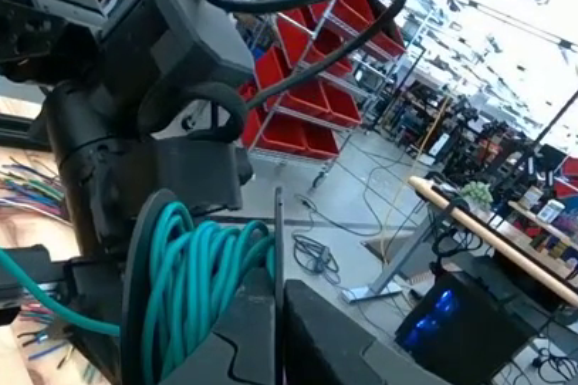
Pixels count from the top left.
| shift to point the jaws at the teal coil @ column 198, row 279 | left: 20 millimetres, up: 2 millimetres |
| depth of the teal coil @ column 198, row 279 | 113 millimetres |
